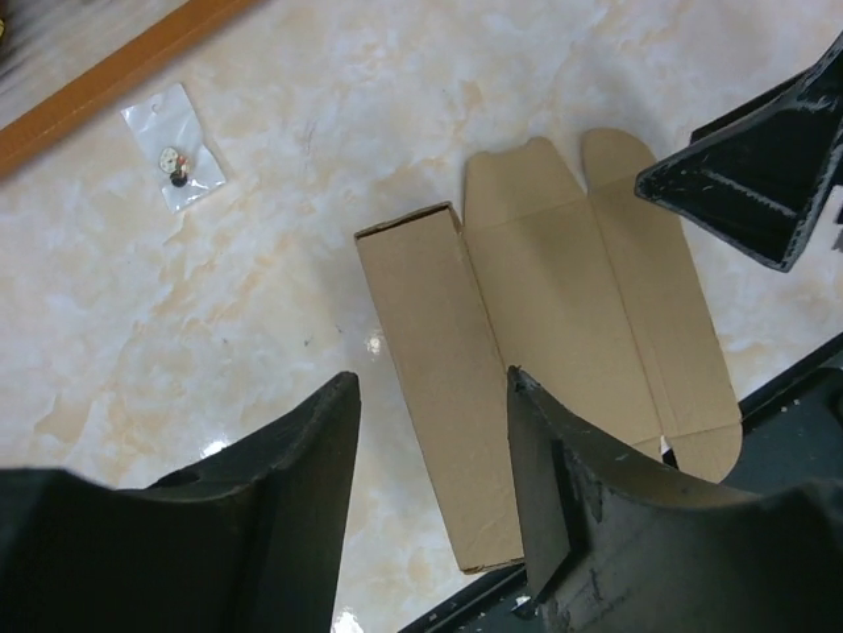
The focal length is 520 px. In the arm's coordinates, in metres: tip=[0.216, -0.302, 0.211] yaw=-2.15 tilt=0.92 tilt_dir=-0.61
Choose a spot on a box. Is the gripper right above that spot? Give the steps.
Box: pixel (584, 284)
Where the gripper would land: (426, 365)
Error right in the image ≈ 0.109 m
Error up in the image ≈ 0.050 m
Image right, in the arm's axes = (cos(yaw), sin(yaw)) = (cos(-2.15), sin(-2.15)) = (-0.547, -0.837)
Image up, in the arm's axes = (-sin(yaw), cos(yaw)) = (0.837, -0.547)
Move = error right * image right + error up * image up = 0.109 * (-0.547, -0.837) + 0.050 * (0.837, -0.547) = (-0.018, -0.119) m
New position = tip + move = (0.216, -0.302) + (-0.018, -0.119) = (0.198, -0.421) m
Distance to move = sqrt((-0.018)^2 + (-0.119)^2) = 0.120 m
Lined up (within 0.02 m)? 0.120 >= 0.02, so no
